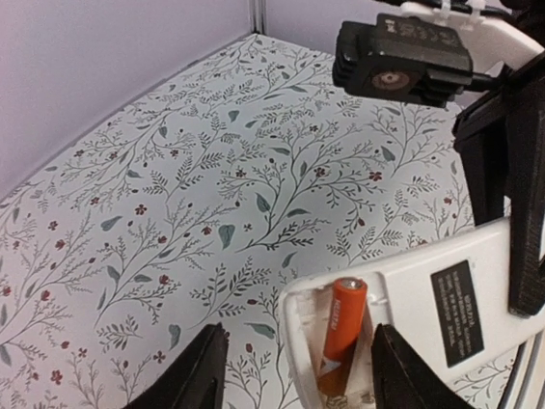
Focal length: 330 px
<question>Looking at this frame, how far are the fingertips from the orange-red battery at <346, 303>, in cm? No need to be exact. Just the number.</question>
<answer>2</answer>
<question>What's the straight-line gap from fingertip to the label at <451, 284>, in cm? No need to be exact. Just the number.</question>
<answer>6</answer>
